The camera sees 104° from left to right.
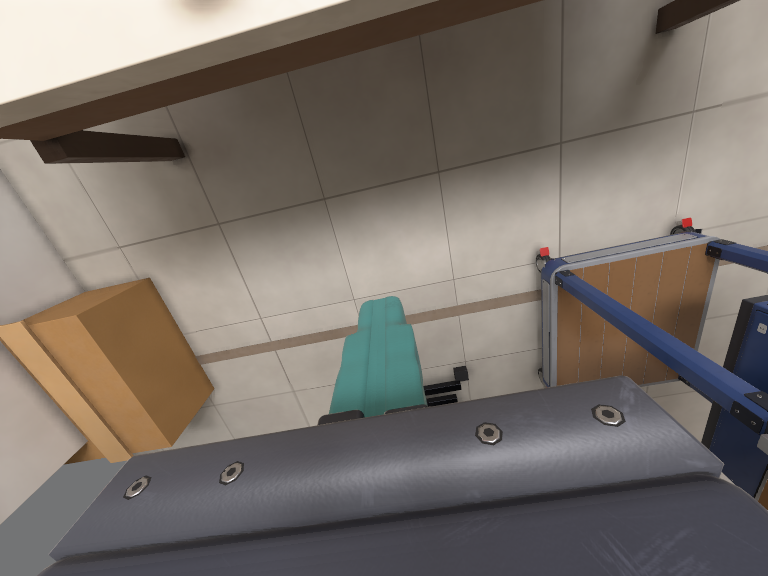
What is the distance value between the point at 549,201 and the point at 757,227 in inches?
31.91

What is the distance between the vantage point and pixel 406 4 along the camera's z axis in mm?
274

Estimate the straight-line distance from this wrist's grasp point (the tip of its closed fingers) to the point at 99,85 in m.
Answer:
0.37

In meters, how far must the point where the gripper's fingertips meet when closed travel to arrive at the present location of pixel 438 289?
1.11

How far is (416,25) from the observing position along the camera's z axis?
0.51 m

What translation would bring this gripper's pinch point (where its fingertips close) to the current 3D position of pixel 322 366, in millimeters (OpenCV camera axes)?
(-289, 354, 1245)

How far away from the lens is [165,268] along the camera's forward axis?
120.3cm

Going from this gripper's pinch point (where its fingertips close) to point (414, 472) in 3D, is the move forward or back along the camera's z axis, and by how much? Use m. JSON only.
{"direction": "back", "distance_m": 0.101}

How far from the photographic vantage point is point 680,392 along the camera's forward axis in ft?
4.76

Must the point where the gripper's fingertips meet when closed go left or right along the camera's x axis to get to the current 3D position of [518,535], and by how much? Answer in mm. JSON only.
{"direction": "right", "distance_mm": 18}

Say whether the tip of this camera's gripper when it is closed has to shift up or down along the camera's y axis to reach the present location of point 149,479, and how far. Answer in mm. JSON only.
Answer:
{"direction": "down", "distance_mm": 26}

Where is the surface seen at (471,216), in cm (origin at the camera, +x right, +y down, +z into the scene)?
(32.7, -26.7, 111.3)

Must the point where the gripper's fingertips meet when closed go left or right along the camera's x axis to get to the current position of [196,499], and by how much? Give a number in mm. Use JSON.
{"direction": "left", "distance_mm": 35}

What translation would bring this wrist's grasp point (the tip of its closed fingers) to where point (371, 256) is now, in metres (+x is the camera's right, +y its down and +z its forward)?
(-0.049, -0.139, 1.026)

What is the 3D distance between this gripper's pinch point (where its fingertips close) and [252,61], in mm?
567

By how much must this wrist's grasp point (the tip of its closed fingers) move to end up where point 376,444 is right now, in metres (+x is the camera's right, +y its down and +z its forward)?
(-0.001, 0.016, -0.095)

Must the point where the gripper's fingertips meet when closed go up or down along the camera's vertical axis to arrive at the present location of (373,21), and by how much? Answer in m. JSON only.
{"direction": "up", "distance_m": 0.426}

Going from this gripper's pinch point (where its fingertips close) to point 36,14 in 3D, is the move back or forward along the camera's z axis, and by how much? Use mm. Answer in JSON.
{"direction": "forward", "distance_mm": 97}

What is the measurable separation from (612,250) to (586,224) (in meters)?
0.14

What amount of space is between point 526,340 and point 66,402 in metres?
1.79
